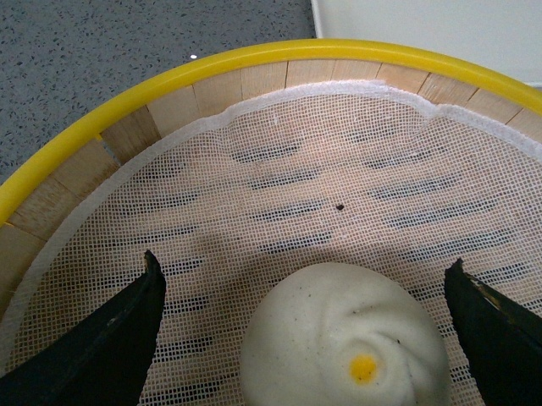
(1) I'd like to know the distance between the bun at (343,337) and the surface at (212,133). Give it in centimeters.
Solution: roughly 8.7 centimeters
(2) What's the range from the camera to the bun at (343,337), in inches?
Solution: About 3.2 inches.
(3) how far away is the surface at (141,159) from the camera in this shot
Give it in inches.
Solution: It's about 4.7 inches away.
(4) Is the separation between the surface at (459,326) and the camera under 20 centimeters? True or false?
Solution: true
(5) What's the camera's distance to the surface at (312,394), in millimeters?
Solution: It's roughly 77 millimeters from the lens.
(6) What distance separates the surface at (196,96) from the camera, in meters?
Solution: Looks like 0.115 meters.
